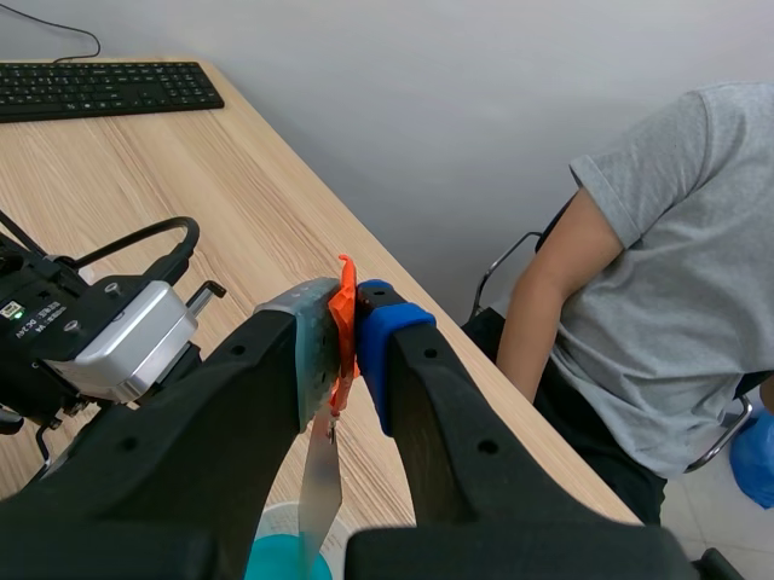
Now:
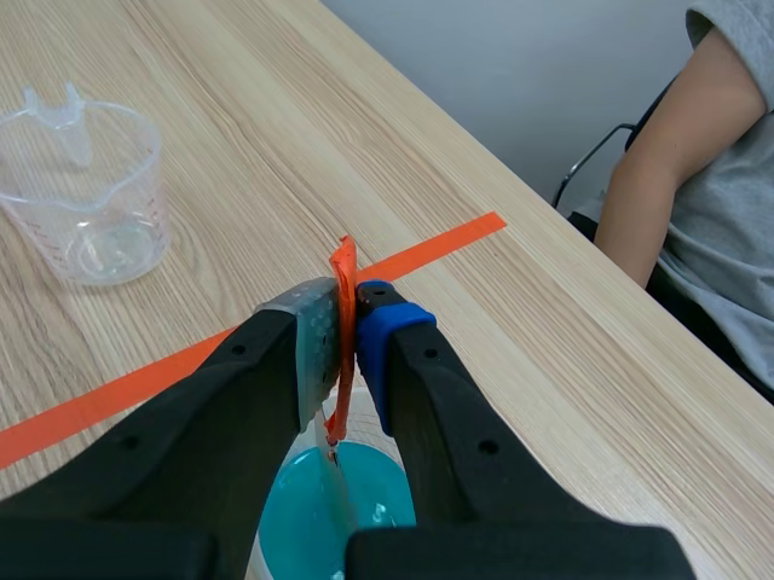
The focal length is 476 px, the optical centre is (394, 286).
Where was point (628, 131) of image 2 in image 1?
[536, 237]
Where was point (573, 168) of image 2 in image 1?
[494, 265]
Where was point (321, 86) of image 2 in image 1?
[275, 218]
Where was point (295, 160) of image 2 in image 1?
[252, 289]
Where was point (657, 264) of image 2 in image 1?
[549, 359]
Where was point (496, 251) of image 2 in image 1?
hidden
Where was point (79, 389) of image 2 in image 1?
hidden
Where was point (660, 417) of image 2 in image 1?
hidden
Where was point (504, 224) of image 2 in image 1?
hidden
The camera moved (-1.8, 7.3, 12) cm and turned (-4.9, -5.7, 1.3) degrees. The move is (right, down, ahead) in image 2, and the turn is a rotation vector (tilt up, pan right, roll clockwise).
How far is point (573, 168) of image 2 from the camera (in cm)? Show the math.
Match in image 1: (494, 265)
Lens distortion: small
With the camera's turn undone = (494, 265) rotated by (4.9, 5.7, -1.3) degrees = (545, 220)
Parallax in y = 220 - 168 = 52 px
Pixels from centre = 220 - 286 = -66 px
Depth = (focal length · move down - pixels from centre · move ahead) / parallax = (476 · 7.3 - (-66) · 12) / 52 = (3474.8 - (-792)) / 52 = 4266.8 / 52 = 82.1 cm
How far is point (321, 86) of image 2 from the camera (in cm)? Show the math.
Match in image 1: (275, 218)
Lens distortion: small
With the camera's turn undone = (275, 218) rotated by (4.9, 5.7, -1.3) degrees = (321, 180)
Parallax in y = 180 - 86 = 94 px
Pixels from centre = 180 - 286 = -106 px
Depth = (focal length · move down - pixels from centre · move ahead) / parallax = (476 · 7.3 - (-106) · 12) / 94 = (3474.8 - (-1272)) / 94 = 4746.8 / 94 = 50.5 cm
